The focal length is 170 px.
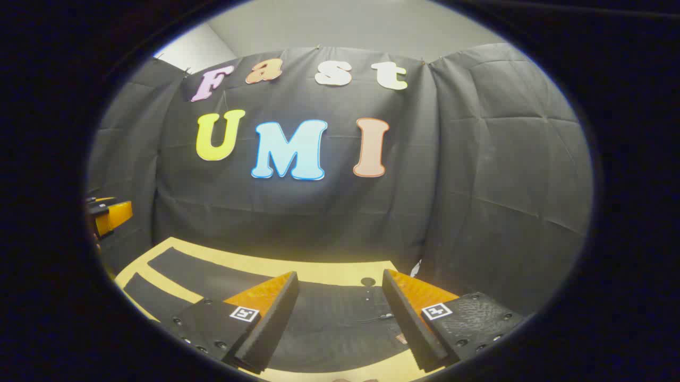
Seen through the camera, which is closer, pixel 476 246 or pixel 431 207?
pixel 476 246

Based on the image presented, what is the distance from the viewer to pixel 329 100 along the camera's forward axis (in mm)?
664

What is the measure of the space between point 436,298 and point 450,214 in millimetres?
692

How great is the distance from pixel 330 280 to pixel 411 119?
2.819 feet

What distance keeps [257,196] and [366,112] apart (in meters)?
0.66

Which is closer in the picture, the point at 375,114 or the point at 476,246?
the point at 476,246

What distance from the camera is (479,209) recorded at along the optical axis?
0.49m

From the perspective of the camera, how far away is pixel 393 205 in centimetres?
77.3

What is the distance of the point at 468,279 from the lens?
44.9 cm

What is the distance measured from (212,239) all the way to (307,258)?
55.8 centimetres

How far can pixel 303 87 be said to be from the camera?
643 mm

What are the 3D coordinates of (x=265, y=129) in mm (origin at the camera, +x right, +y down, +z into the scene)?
(-343, -337, 666)

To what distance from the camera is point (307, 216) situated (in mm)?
758

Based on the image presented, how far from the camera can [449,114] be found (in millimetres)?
599

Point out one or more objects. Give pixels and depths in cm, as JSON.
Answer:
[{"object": "pale worktop", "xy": [329, 271], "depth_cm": 61.3}]

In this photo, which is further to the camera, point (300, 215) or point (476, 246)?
point (300, 215)

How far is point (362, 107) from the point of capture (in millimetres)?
679

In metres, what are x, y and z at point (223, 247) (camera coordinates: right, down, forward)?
(-0.646, 0.328, 0.738)
